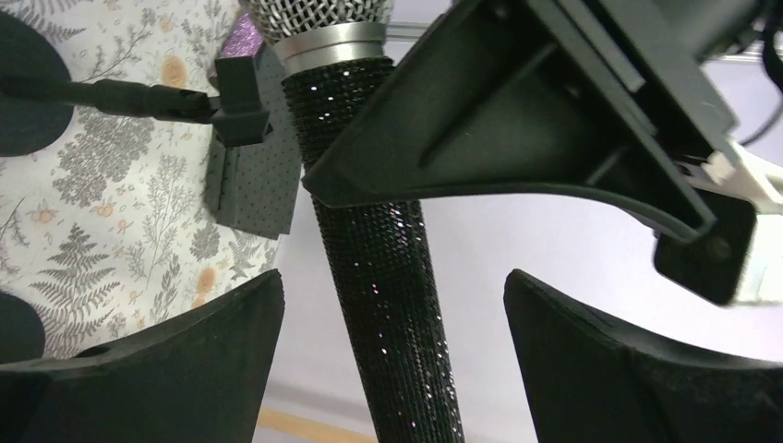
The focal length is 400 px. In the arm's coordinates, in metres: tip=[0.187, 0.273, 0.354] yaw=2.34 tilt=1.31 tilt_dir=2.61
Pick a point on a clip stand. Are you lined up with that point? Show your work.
Clip stand: pixel (33, 122)
Going straight down, the gripper lands at: (393, 275)
Offset right in the image ~ 0.115 m, ignoring height (the point only appears left of the landing spot because of the viewpoint)
Offset up in the image ~ -0.014 m, ignoring height (the point only appears above the landing spot because of the viewpoint)
Image right, in the arm's axes = (cos(yaw), sin(yaw)) = (cos(2.34), sin(2.34)) = (-0.696, 0.718)
Image up, in the arm's axes = (-sin(yaw), cos(yaw)) = (-0.718, -0.696)
Move = offset right * image right + offset up * image up = 0.115 * (-0.696, 0.718) + (-0.014) * (-0.718, -0.696) = (-0.070, 0.092) m
Target = tip + move = (0.187, 0.273) + (-0.070, 0.092) = (0.117, 0.365) m
Length of the move = sqrt((-0.070)**2 + 0.092**2) = 0.116 m
Lined up (within 0.02 m)? 0.116 >= 0.02, so no
